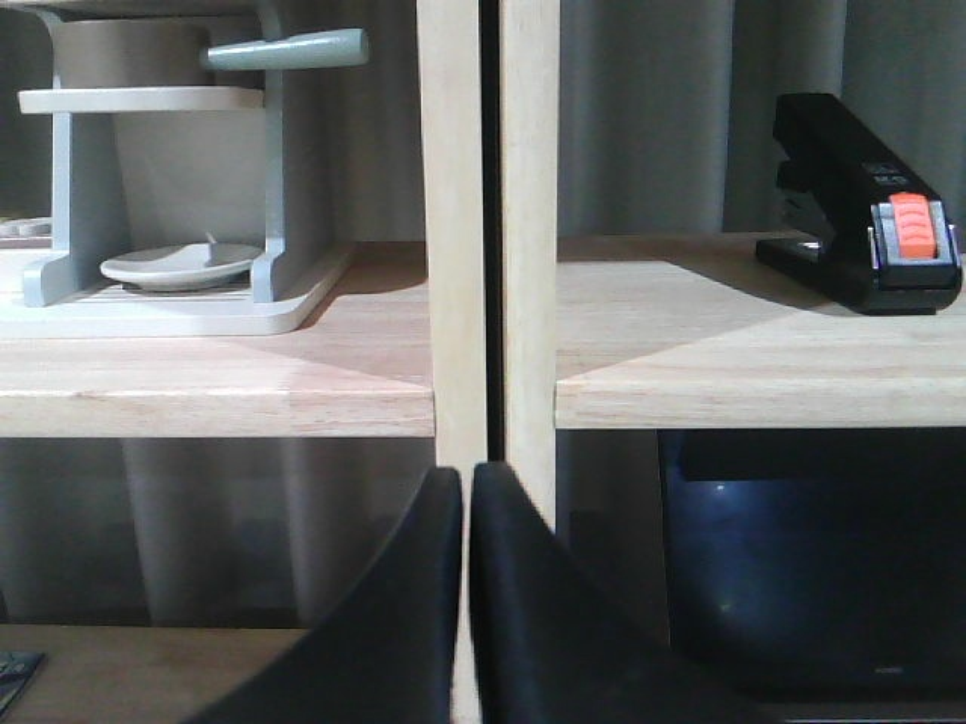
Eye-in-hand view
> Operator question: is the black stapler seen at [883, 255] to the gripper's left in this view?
no
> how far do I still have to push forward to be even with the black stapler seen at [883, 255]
around 0.216 metres
